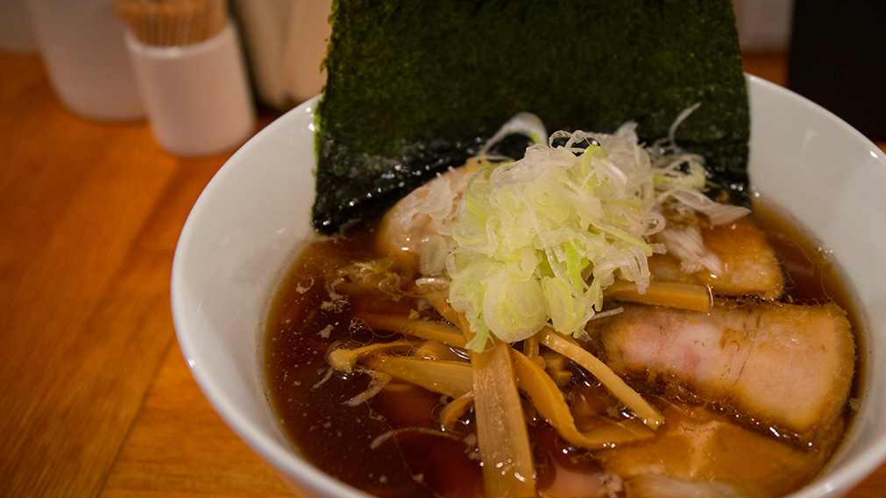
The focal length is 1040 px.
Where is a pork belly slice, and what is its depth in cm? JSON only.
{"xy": [743, 359], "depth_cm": 30.4}
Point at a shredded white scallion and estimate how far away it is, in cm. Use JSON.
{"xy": [564, 228], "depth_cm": 30.4}
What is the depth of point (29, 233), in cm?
41.5
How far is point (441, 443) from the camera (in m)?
0.284
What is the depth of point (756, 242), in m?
0.345
